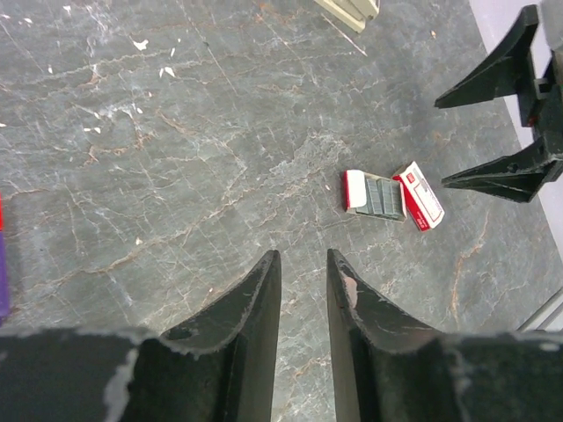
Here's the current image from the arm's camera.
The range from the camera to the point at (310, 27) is 38.4 centimeters.
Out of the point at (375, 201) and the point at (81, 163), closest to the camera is the point at (81, 163).
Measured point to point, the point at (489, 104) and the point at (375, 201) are 37.3 centimeters apart.
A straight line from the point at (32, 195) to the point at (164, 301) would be 9.5 centimeters long.
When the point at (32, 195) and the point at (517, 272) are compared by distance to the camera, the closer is the point at (32, 195).
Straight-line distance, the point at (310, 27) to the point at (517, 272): 41.8 centimeters.
